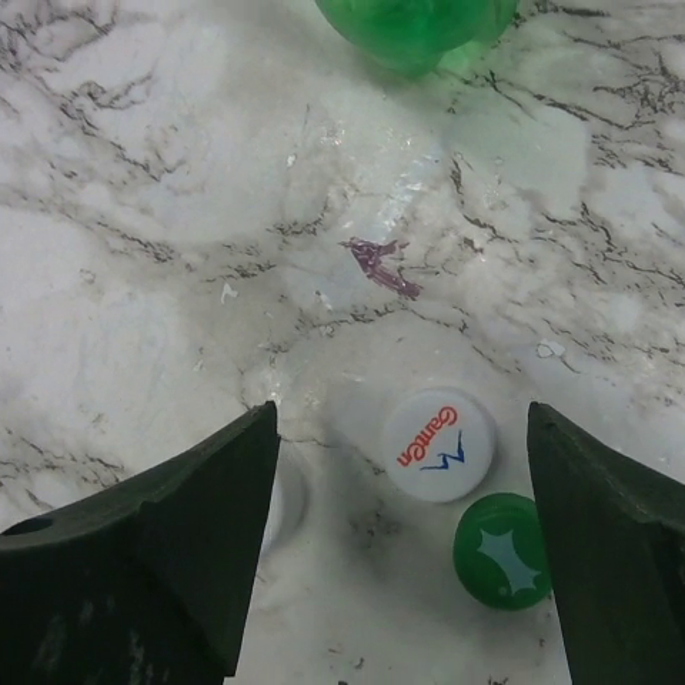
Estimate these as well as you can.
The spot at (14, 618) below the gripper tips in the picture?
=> yes
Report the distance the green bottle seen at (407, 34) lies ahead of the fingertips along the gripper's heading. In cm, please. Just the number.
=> 7.0
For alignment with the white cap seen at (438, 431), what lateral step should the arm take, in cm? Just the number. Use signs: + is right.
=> 1.0
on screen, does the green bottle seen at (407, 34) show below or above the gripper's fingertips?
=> above
